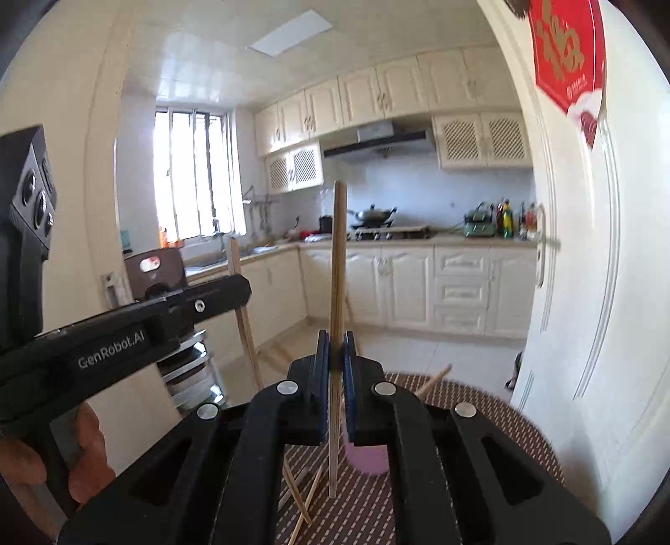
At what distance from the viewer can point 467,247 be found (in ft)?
5.02

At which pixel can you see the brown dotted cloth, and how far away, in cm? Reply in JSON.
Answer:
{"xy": [518, 433], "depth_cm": 25.8}

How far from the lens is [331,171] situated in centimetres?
233.2

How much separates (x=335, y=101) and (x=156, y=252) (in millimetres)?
1906

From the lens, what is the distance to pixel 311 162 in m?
2.27

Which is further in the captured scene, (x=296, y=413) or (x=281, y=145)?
(x=281, y=145)

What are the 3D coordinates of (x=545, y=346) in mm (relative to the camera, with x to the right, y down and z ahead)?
(608, 206, 536)

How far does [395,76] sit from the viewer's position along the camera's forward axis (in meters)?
1.54

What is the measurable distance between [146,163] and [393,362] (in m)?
2.39

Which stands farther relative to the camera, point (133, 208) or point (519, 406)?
point (133, 208)

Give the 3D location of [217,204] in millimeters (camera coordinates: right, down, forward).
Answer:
(-1109, -670, 2250)

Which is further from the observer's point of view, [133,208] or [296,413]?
[133,208]

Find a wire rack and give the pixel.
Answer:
(188,372)

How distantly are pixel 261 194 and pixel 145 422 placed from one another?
2.55m

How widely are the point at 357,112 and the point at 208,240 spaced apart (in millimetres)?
1681

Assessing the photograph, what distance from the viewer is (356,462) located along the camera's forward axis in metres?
0.28

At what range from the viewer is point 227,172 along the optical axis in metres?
2.31

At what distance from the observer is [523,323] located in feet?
4.62

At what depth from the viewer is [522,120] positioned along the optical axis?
1235 mm
